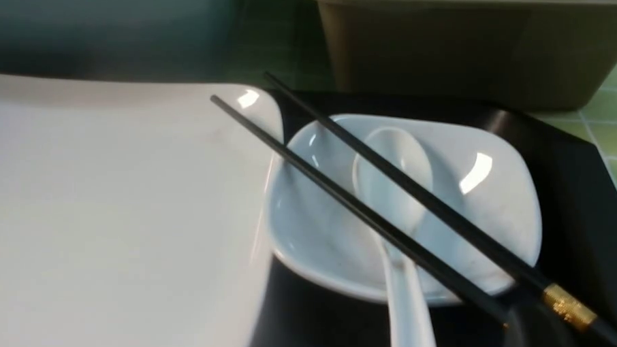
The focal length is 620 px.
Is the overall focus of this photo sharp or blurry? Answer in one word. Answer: Blurry
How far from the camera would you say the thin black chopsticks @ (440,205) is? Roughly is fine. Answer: 0.27 metres
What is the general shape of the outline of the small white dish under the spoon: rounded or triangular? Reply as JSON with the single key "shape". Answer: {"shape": "rounded"}
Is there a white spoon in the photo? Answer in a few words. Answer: Yes, there is.
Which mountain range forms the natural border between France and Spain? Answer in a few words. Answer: The Pyrenees
